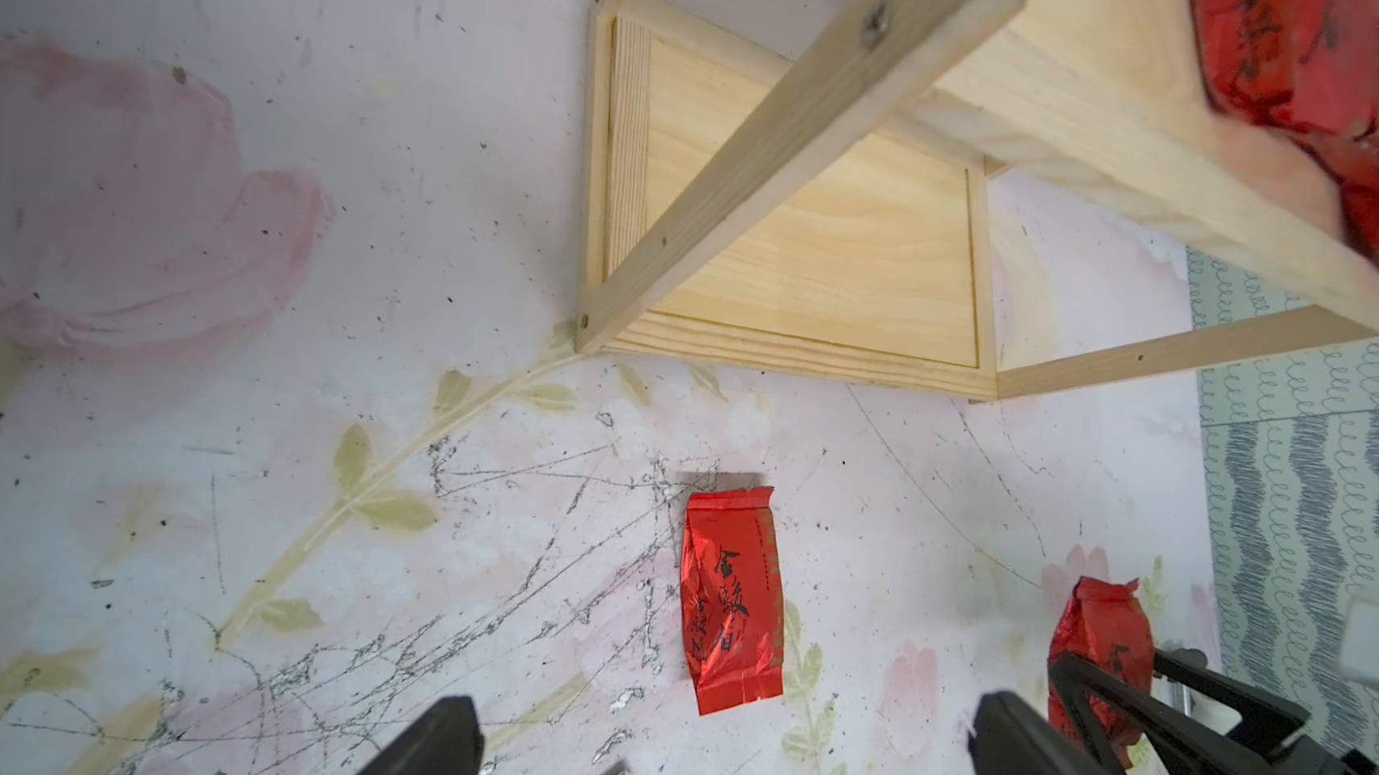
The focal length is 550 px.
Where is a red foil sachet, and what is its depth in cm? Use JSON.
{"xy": [1105, 630], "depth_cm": 26.7}
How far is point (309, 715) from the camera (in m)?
0.208
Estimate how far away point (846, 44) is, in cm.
10.0
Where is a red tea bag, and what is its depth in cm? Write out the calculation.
Pixel: (733, 600)
Endpoints: (682, 604), (782, 598)
Size in the image = sqrt((782 - 682)**2 + (604 - 598)**2) = 100 px
Actual size ~ 5.3 cm
Depth = focal length * actual size / size in the image = 550 * 5.3 / 100 = 29.1 cm
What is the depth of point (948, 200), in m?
0.396
